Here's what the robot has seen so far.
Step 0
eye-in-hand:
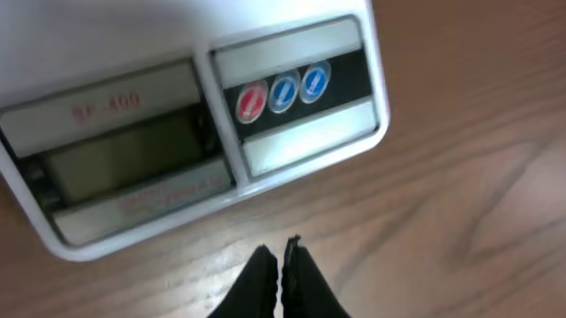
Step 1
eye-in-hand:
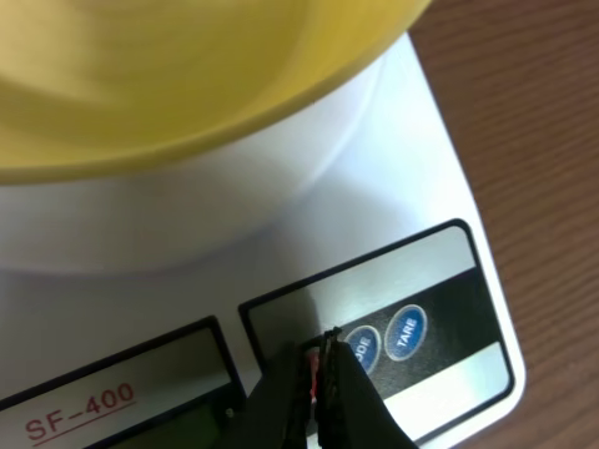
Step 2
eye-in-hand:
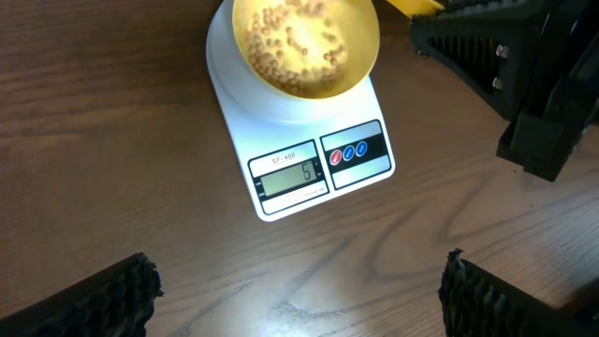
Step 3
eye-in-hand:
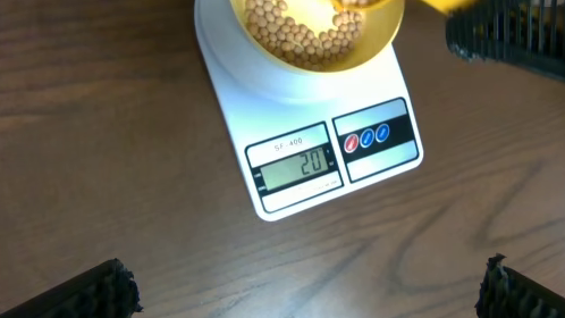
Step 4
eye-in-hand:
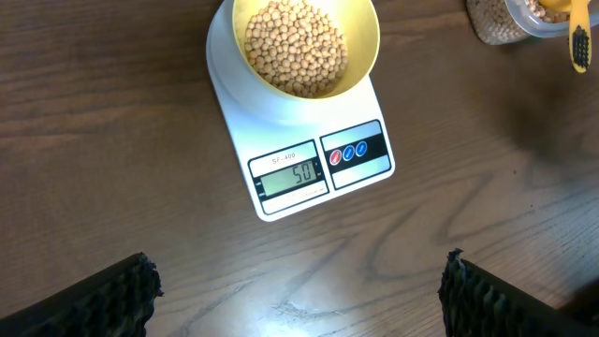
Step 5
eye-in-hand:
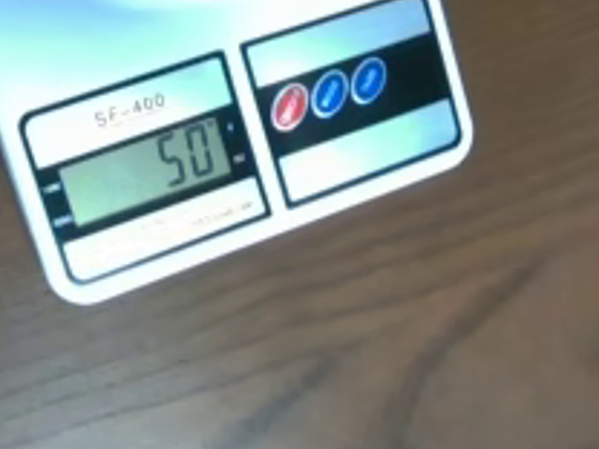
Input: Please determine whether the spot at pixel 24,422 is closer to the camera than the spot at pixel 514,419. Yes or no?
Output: Yes.
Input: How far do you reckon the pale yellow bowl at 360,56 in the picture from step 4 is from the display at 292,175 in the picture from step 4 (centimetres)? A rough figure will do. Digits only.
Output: 12
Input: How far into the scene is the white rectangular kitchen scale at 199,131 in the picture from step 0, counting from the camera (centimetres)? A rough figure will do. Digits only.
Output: 12
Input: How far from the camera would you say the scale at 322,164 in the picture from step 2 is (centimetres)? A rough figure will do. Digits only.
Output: 30
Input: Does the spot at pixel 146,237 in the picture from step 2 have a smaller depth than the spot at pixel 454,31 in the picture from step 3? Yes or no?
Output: No.
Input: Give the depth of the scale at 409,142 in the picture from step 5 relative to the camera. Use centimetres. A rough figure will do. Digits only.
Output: 32
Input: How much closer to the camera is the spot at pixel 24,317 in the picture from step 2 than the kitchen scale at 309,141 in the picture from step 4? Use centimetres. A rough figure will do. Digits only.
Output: 24
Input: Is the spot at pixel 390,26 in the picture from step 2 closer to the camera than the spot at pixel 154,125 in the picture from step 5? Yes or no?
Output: No.
